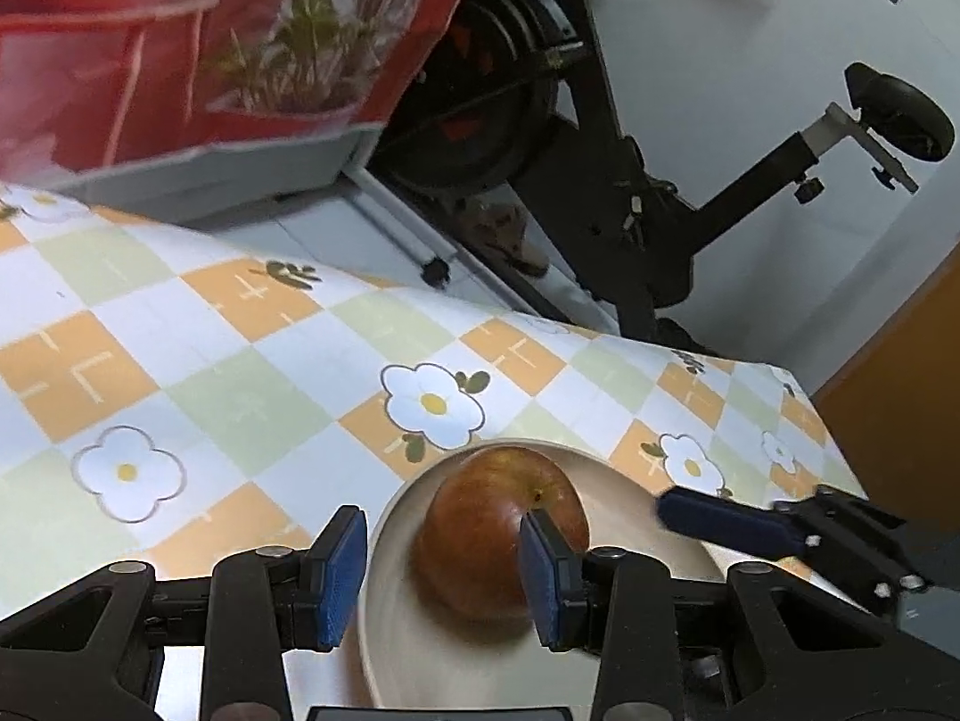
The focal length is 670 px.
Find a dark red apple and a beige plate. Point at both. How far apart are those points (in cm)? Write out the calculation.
Dark red apple: at (466, 542), depth ≈ 22.2 cm
Beige plate: at (422, 658), depth ≈ 22.6 cm
Difference across the image ≈ 4.9 cm
Depth difference = 22.6 - 22.2 = 0.4 cm
Distance = √(difference across the image² + depth difference²) = √(4.9² + 0.4²) = 4.9 cm
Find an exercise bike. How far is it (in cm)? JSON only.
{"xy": [477, 122], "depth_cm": 121.4}
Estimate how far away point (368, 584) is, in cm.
21.6
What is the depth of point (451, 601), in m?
0.236
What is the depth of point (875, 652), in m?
0.061
